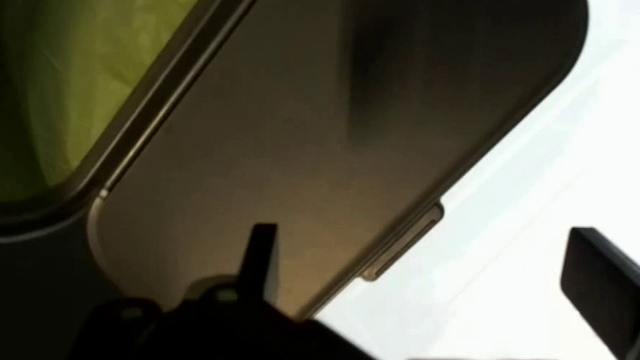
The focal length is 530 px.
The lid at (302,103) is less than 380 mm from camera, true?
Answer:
yes
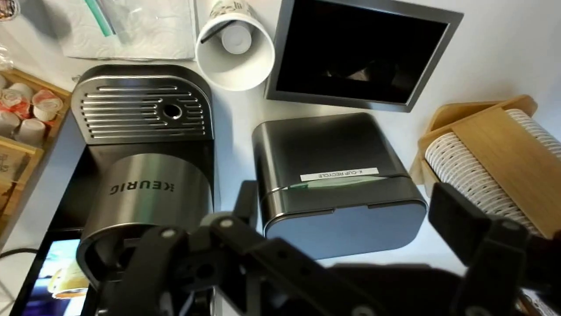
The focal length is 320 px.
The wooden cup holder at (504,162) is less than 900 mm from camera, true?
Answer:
yes
